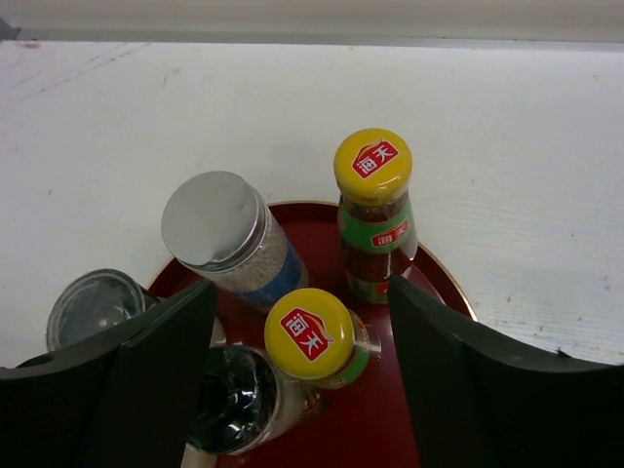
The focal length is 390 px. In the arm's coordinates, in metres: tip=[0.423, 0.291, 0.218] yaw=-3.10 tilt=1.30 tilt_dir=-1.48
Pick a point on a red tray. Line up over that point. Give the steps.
Red tray: pixel (363, 431)
Spot straight below the gripper: (300, 287)
Error right in the image ≈ 0.008 m
Error up in the image ≈ -0.059 m
Image right, in the arm's axes = (cos(yaw), sin(yaw)) = (cos(-3.10), sin(-3.10)) = (-0.999, -0.042)
Image up, in the arm's axes = (-sin(yaw), cos(yaw)) = (0.042, -0.999)
Move = error right × image right + error up × image up = 0.008 × (-0.999, -0.042) + (-0.059) × (0.042, -0.999) = (-0.010, 0.059) m
Target = tip + move = (0.423, 0.291) + (-0.010, 0.059) = (0.413, 0.350) m
Distance to move = √((-0.010)² + 0.059²) = 0.060 m
Already lined up (within 0.02 m)? 0.060 ≥ 0.02, so no
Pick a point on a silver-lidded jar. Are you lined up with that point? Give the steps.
Silver-lidded jar: pixel (221, 231)
Spot straight below the gripper: (300, 287)
Error right in the image ≈ -0.050 m
Error up in the image ≈ 0.043 m
Image right, in the arm's axes = (cos(yaw), sin(yaw)) = (cos(-3.10), sin(-3.10)) = (-0.999, -0.042)
Image up, in the arm's axes = (-sin(yaw), cos(yaw)) = (0.042, -0.999)
Move = error right × image right + error up × image up = -0.050 × (-0.999, -0.042) + 0.043 × (0.042, -0.999) = (0.052, -0.041) m
Target = tip + move = (0.423, 0.291) + (0.052, -0.041) = (0.475, 0.250) m
Distance to move = √(0.052² + (-0.041)²) = 0.066 m
Lined up (within 0.02 m)? 0.066 ≥ 0.02, so no
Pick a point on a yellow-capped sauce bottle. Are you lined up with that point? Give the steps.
Yellow-capped sauce bottle: pixel (317, 340)
Spot straight below the gripper: (300, 287)
Error right in the image ≈ 0.006 m
Error up in the image ≈ -0.021 m
Image right, in the arm's axes = (cos(yaw), sin(yaw)) = (cos(-3.10), sin(-3.10)) = (-0.999, -0.042)
Image up, in the arm's axes = (-sin(yaw), cos(yaw)) = (0.042, -0.999)
Move = error right × image right + error up × image up = 0.006 × (-0.999, -0.042) + (-0.021) × (0.042, -0.999) = (-0.007, 0.021) m
Target = tip + move = (0.423, 0.291) + (-0.007, 0.021) = (0.416, 0.312) m
Distance to move = √((-0.007)² + 0.021²) = 0.022 m
Lined up (within 0.02 m)? 0.022 ≥ 0.02, so no
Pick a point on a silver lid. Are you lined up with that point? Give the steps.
Silver lid: pixel (211, 214)
Spot straight below the gripper: (300, 287)
Error right in the image ≈ -0.057 m
Error up in the image ≈ 0.053 m
Image right, in the arm's axes = (cos(yaw), sin(yaw)) = (cos(-3.10), sin(-3.10)) = (-0.999, -0.042)
Image up, in the arm's axes = (-sin(yaw), cos(yaw)) = (0.042, -0.999)
Move = error right × image right + error up × image up = -0.057 × (-0.999, -0.042) + 0.053 × (0.042, -0.999) = (0.059, -0.051) m
Target = tip + move = (0.423, 0.291) + (0.059, -0.051) = (0.482, 0.240) m
Distance to move = √(0.059² + (-0.051)²) = 0.078 m
Lined up (within 0.02 m)? 0.078 ≥ 0.02, so no
